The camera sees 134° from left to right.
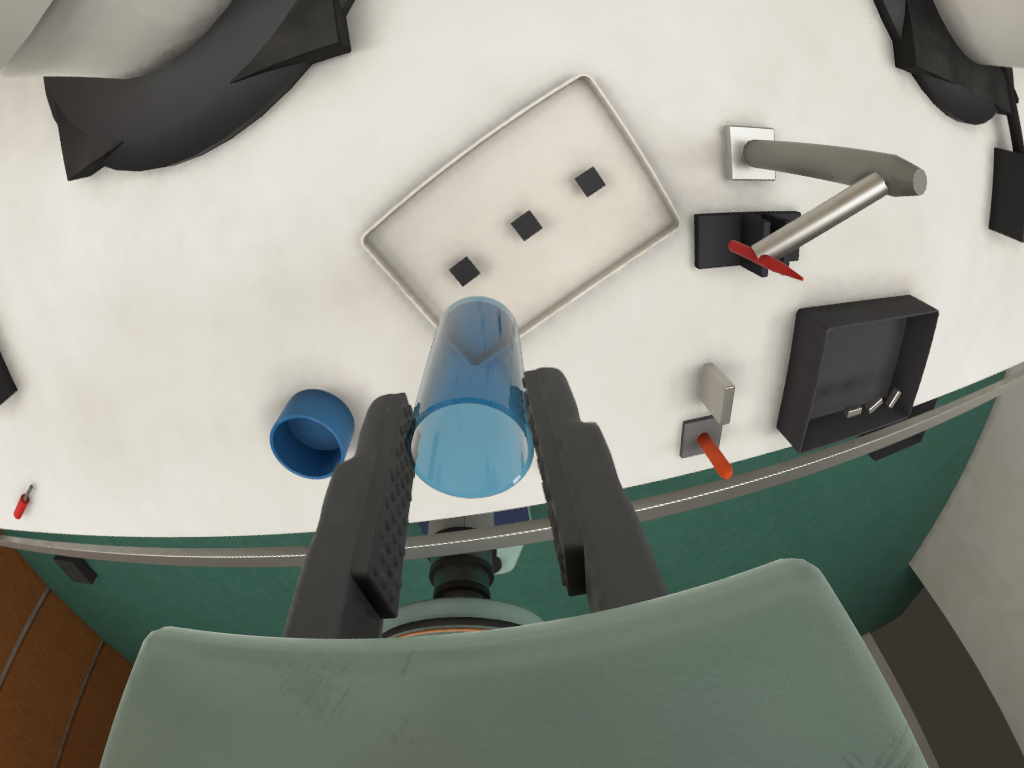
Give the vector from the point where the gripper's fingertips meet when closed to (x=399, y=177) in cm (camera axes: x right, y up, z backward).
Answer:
(-7.5, 16.1, -17.6)

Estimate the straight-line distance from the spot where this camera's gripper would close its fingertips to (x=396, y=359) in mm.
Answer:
271

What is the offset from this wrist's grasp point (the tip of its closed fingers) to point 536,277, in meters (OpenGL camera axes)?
(0.034, 0.087, -0.223)

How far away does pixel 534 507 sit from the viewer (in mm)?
1565

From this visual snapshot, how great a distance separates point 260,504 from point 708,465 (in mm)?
553

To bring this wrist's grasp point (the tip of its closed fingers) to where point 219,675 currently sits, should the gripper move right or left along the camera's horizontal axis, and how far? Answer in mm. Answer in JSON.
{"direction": "left", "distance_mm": 19}

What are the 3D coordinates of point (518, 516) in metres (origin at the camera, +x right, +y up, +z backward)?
(0.019, -0.389, -1.246)

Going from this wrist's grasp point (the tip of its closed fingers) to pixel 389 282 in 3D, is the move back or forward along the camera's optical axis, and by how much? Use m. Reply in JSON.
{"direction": "forward", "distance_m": 0.219}

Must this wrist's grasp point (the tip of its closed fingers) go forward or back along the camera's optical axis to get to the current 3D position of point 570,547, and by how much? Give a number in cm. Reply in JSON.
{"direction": "back", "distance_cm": 6.9}

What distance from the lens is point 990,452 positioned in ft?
5.687

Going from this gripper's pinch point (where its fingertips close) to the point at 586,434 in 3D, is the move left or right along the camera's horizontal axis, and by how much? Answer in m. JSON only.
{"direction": "right", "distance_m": 0.028}

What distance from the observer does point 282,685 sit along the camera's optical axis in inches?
1.30

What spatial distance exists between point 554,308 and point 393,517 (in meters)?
0.298

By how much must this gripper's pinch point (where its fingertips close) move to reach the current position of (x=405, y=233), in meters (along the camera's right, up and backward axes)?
(-0.072, 0.119, -0.195)

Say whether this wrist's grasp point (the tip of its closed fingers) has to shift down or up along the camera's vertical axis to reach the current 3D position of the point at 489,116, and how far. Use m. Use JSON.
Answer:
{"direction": "up", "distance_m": 0.204}

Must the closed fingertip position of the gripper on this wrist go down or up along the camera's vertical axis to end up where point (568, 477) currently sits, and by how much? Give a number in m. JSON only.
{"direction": "down", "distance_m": 0.019}

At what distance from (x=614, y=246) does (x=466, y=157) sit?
0.463 ft

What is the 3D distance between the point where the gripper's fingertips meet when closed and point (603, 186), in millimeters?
243

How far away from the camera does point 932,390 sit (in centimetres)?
48.4

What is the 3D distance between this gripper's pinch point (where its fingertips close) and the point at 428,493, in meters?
0.368
